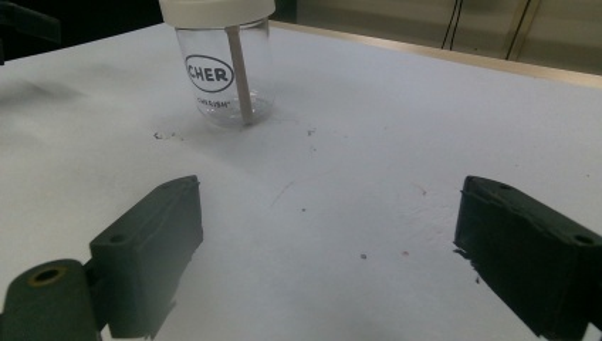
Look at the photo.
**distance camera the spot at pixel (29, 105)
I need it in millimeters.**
325 millimeters

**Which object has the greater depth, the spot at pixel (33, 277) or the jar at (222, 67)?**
The jar at (222, 67)

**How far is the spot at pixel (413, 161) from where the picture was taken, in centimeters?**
22.0 centimeters

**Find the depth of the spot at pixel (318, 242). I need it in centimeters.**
17.0 centimeters

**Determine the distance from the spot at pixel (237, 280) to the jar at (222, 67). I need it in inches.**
6.0 inches

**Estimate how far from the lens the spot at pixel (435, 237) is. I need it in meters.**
0.168 meters

